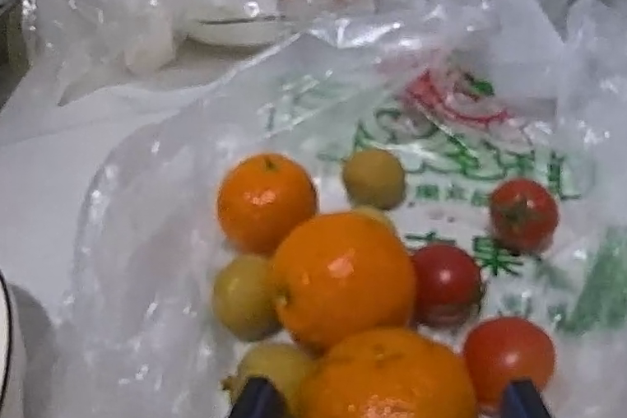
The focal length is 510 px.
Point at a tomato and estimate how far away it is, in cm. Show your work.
Location: (452, 288)
Endpoints: (446, 243), (451, 327)
Span in pixels = sqrt((451 - 446)^2 + (327 - 243)^2) = 84 px
Real span ≈ 2.8 cm
Distance from the camera = focal length * real span / span in pixels = 510 * 2.8 / 84 = 17.0 cm
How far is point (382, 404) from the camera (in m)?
0.107
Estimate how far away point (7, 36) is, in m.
0.426
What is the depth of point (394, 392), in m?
0.109
